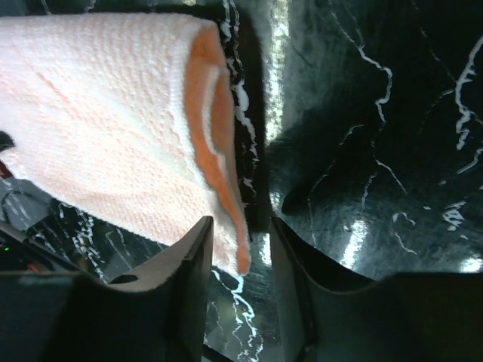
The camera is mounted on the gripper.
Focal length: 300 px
### Exercise: find the lateral displacement from the fingertips to the towel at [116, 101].
54 mm left

### If the hand keeps moving straight where it points, how far until the fingertips are level with the towel?
29 mm

